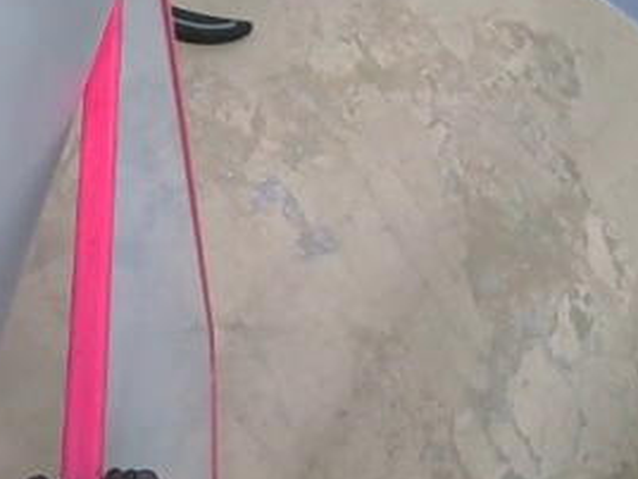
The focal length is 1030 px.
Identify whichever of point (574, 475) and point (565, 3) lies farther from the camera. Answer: It would be point (565, 3).
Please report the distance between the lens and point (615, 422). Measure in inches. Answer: It's roughly 23.4 inches from the lens.
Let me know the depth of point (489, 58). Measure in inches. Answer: Approximately 28.0 inches.
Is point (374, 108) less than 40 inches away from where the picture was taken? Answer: Yes
